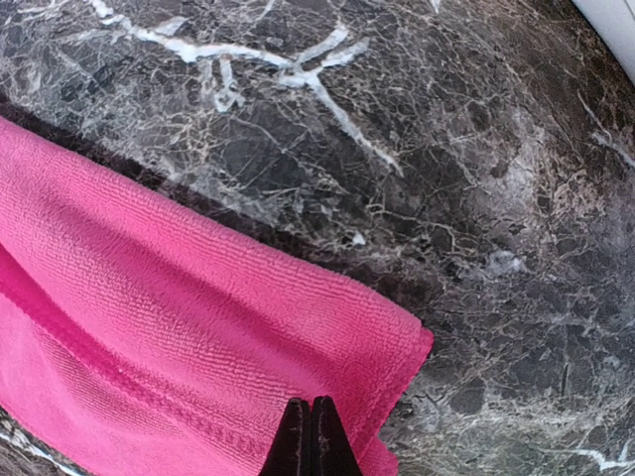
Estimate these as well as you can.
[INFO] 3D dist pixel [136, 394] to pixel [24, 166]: 4 inches
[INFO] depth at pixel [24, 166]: 4 inches
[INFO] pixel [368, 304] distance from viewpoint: 4 inches
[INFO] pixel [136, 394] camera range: 4 inches
